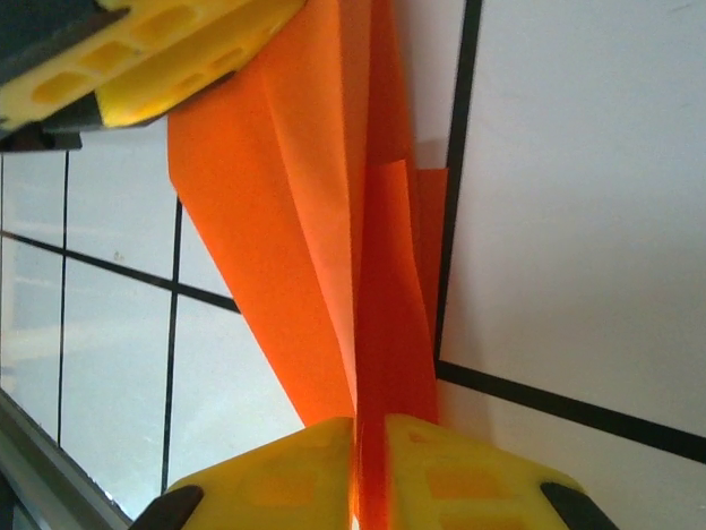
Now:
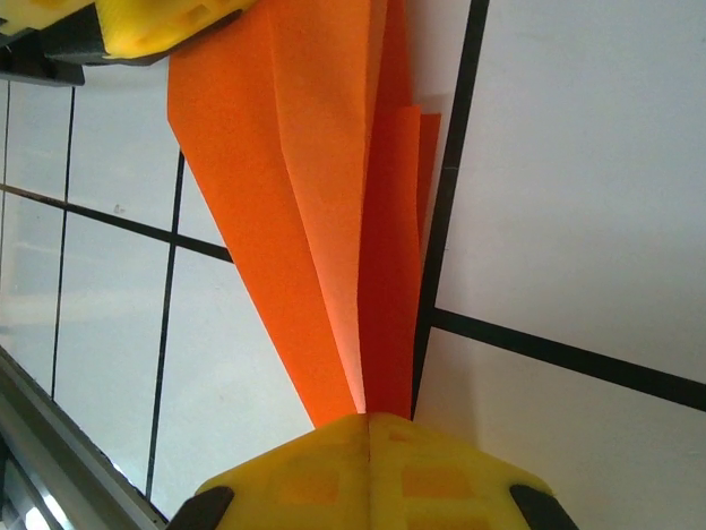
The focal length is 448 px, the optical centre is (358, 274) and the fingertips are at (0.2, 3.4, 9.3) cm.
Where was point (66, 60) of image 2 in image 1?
[64, 132]
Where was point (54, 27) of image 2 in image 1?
[54, 115]
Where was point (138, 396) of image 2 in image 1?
[146, 437]
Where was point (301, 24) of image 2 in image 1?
[295, 77]
